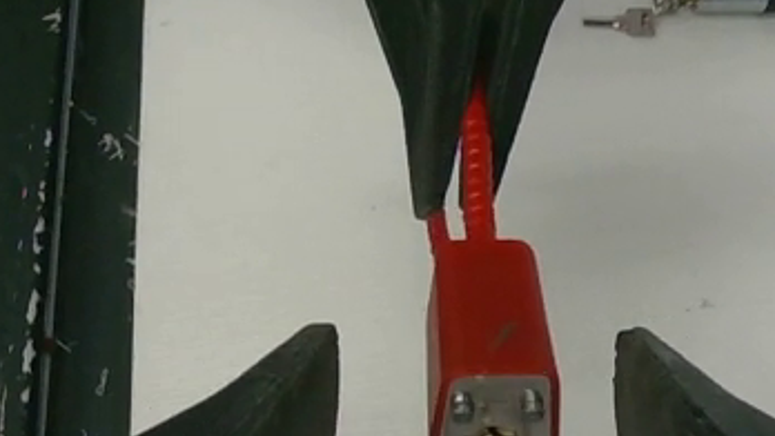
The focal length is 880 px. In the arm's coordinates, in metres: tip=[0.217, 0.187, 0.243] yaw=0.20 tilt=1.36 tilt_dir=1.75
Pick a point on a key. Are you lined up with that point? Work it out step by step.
Key: pixel (638, 21)
Where the gripper would land if lowered straight down: (475, 350)
Gap right in the image ≈ 0.104 m
Gap up in the image ≈ 0.284 m
Image right, in the arm's axes = (cos(yaw), sin(yaw)) = (cos(0.20), sin(0.20)) = (0.980, 0.199)
Image up, in the arm's axes = (-sin(yaw), cos(yaw)) = (-0.199, 0.980)
Move = gap right · image right + gap up · image up = 0.104 · (0.980, 0.199) + 0.284 · (-0.199, 0.980) = (0.045, 0.299) m
New position = tip + move = (0.217, 0.187) + (0.045, 0.299) = (0.262, 0.486) m
Distance to move = √(0.045² + 0.299²) = 0.302 m
Lined up (within 0.02 m)? 0.302 ≥ 0.02, so no
